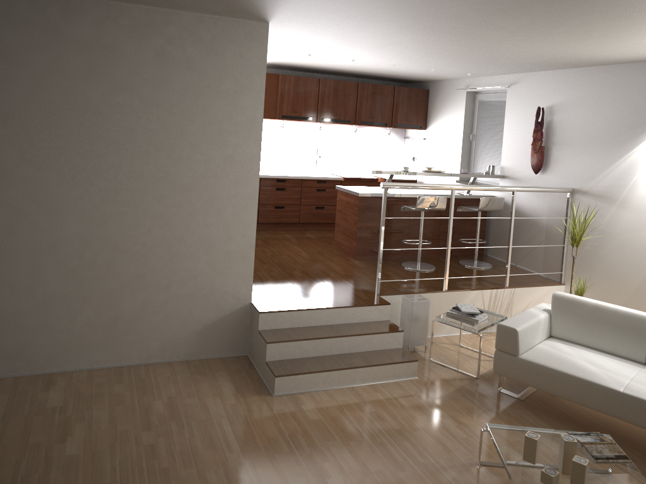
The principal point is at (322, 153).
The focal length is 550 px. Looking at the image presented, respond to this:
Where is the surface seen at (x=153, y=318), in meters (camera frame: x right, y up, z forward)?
(-1.34, -1.31, 4.39)

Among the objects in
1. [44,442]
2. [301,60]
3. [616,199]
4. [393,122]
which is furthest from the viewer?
[393,122]

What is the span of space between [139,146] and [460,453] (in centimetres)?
309

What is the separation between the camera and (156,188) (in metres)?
4.32

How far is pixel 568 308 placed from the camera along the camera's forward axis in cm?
447

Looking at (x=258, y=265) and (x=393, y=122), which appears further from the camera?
(x=393, y=122)

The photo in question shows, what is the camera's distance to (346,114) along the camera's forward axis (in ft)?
26.7

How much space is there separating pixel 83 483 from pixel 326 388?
179 centimetres

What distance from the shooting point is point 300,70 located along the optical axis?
8353 millimetres

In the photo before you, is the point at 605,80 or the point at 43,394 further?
the point at 605,80

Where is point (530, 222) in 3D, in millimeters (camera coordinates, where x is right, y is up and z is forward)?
(2453, -816, 6518)

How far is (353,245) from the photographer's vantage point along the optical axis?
6510 millimetres

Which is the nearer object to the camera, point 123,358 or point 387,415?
point 387,415

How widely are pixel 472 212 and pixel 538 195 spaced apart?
0.90 m

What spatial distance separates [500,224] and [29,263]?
5303 millimetres

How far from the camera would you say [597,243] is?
5.65 metres

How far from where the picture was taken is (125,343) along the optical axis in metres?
4.32

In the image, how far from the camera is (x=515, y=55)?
5.38 meters

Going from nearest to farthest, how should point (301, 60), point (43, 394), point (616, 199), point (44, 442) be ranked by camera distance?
point (44, 442), point (43, 394), point (616, 199), point (301, 60)

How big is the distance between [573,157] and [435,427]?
3.49 m

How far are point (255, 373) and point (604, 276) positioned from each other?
11.8ft

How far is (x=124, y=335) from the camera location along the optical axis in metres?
4.31

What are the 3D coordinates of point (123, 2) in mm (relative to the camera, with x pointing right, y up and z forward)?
(-1493, 1133, 4143)
